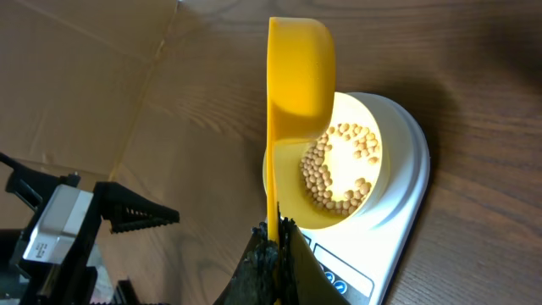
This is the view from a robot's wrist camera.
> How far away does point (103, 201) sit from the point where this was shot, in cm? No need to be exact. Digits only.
27
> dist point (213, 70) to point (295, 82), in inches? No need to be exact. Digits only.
20
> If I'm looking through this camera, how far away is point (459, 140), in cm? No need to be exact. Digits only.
23
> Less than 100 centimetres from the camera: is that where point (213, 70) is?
Yes.
